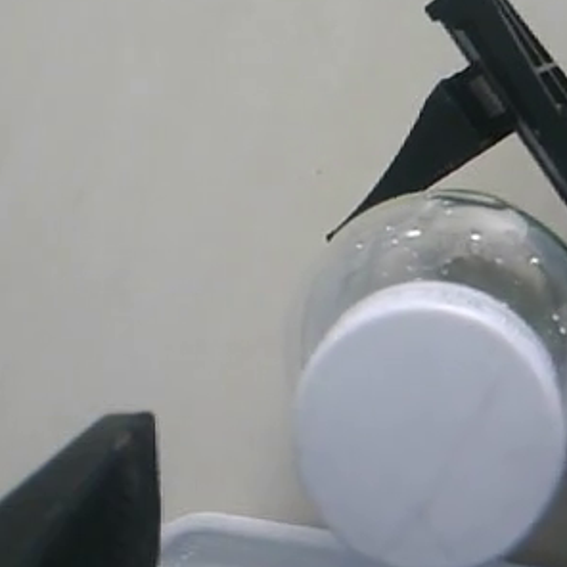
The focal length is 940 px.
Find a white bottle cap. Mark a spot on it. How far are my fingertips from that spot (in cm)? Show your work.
Where the fingertips would meet: pixel (388, 486), depth ~ 12.0 cm
White bottle cap: pixel (431, 422), depth ~ 13.9 cm
Ahead = object depth - fingertip depth = 13.9 - 12.0 = 1.9 cm
Right of the fingertips ~ 0.7 cm
Down from the fingertips ~ -0.4 cm
Distance = sqrt(ahead**2 + right**2 + down**2) = sqrt(1.9**2 + 0.7**2 + (-0.4)**2) = 2.1 cm
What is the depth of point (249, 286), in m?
0.390
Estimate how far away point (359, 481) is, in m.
0.141
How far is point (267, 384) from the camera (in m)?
0.380
